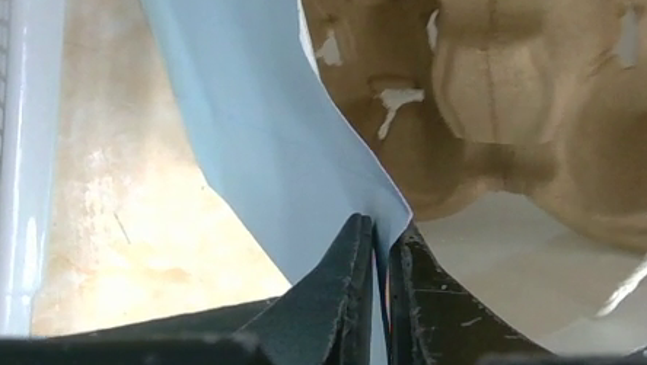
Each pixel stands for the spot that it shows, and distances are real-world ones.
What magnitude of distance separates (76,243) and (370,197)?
0.875ft

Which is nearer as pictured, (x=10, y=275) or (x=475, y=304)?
(x=475, y=304)

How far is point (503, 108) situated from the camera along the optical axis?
7.04 inches

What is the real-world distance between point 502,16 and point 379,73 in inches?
2.57

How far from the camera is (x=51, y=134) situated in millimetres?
249

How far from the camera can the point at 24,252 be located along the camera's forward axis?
0.254m

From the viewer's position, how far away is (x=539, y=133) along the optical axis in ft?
0.596

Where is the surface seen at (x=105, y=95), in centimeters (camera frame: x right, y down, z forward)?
(-11.6, -4.7, 34.8)

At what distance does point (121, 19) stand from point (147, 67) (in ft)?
0.093

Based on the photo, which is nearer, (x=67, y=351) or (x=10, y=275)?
(x=67, y=351)

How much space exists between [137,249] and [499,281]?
0.250m

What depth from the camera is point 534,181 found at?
0.189 metres

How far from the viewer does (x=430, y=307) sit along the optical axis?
0.296ft

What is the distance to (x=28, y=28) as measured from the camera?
0.233m

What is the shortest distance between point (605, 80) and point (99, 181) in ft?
0.899

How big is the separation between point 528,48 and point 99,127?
25.5cm

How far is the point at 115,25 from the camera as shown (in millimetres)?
340

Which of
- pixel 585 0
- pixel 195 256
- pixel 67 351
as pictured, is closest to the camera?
pixel 67 351

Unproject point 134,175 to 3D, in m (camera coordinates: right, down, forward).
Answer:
(-0.105, -0.005, 0.364)

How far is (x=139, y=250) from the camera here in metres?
0.376

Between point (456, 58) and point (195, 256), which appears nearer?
point (456, 58)

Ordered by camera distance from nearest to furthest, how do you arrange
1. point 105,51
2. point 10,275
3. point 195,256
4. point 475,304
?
1. point 475,304
2. point 10,275
3. point 105,51
4. point 195,256

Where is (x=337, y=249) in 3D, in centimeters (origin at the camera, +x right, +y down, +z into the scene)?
(0.3, 1.2, 11.6)
